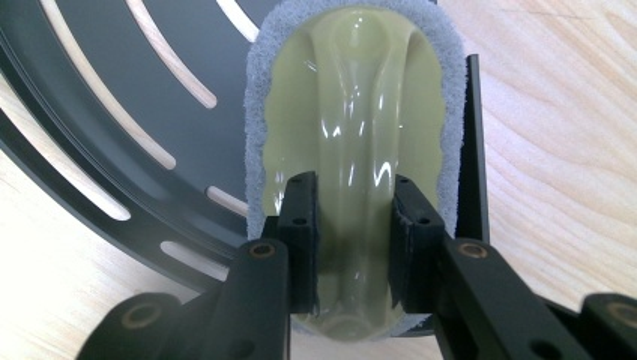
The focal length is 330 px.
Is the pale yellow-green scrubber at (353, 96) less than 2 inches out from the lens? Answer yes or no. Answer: No
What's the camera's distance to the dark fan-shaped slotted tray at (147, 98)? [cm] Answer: 17.2 centimeters
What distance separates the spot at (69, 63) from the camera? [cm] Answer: 16.9 centimeters
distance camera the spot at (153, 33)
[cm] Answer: 16.6 centimeters
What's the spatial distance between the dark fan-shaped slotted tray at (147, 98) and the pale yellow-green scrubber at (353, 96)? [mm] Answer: 134 millimeters
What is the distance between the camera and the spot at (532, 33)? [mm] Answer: 163 millimeters
